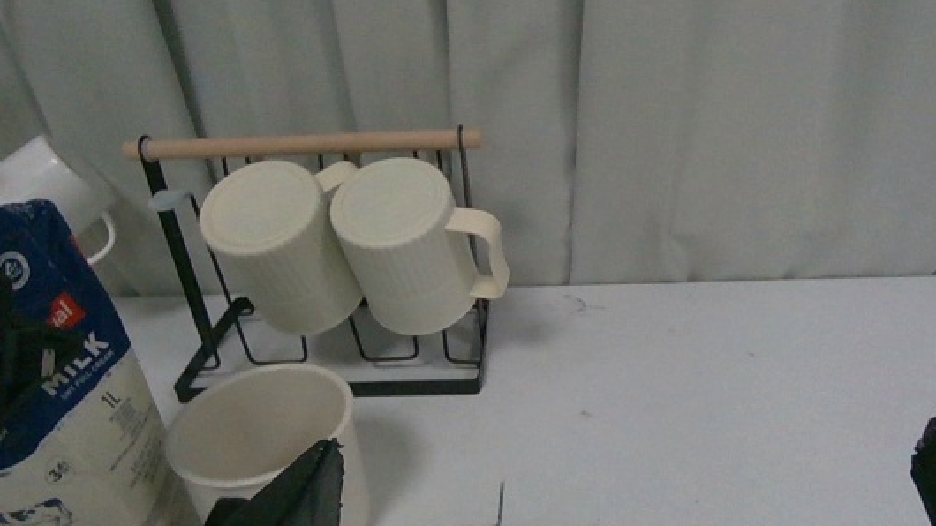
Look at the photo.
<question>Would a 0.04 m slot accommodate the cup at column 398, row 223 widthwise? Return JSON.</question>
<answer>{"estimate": false}</answer>
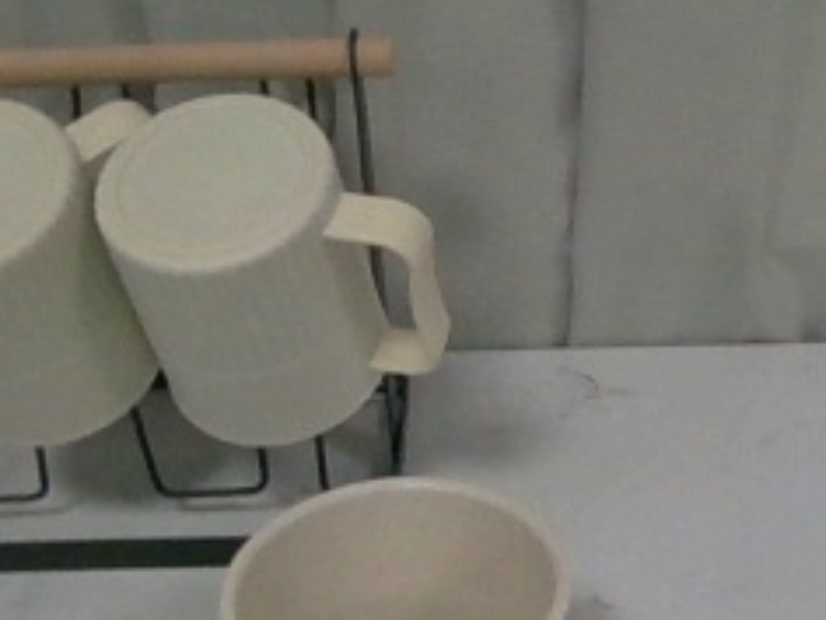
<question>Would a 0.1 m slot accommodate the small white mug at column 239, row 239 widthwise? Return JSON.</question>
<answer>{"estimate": true}</answer>
